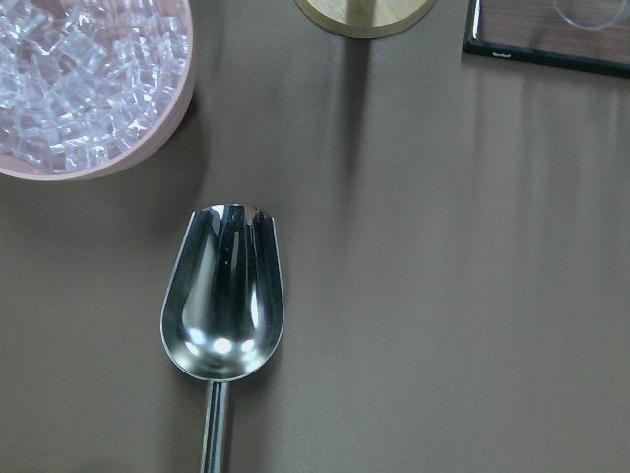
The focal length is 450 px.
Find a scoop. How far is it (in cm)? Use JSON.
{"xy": [223, 309], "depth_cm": 37.0}
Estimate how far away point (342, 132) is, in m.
0.41
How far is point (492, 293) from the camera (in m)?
0.40
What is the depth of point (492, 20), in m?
0.41
